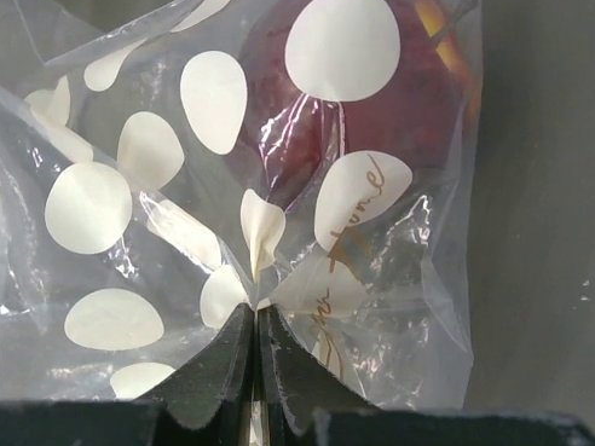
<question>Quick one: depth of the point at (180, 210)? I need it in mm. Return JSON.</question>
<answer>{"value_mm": 140}</answer>
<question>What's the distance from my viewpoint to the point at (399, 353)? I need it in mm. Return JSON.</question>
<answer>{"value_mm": 157}</answer>
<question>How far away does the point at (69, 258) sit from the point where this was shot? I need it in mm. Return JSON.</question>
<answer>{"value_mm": 150}</answer>
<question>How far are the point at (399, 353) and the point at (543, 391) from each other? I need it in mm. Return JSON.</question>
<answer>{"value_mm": 57}</answer>
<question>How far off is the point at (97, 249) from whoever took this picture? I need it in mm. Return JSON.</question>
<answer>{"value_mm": 148}</answer>
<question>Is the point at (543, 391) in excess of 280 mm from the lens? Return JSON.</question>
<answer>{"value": false}</answer>
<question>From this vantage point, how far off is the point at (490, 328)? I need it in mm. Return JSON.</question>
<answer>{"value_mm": 178}</answer>
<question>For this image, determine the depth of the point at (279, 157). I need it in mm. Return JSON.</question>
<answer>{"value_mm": 120}</answer>
